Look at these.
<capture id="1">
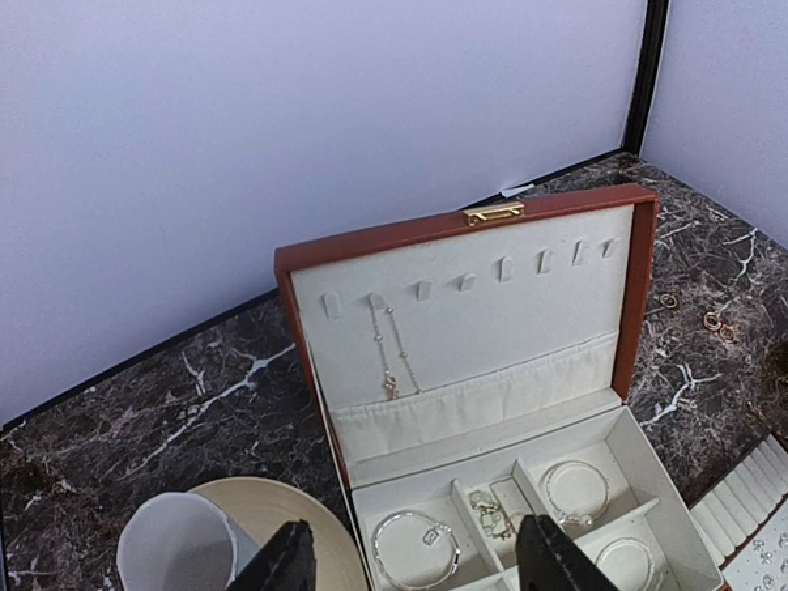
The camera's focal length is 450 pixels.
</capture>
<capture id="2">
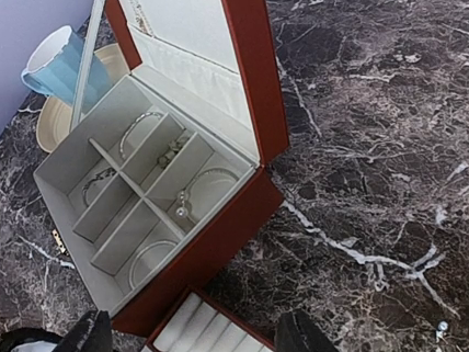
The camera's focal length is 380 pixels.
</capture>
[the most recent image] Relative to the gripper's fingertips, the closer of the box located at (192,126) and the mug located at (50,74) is the box.
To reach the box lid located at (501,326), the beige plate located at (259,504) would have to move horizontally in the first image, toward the right.
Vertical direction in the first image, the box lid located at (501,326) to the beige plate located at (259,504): down.
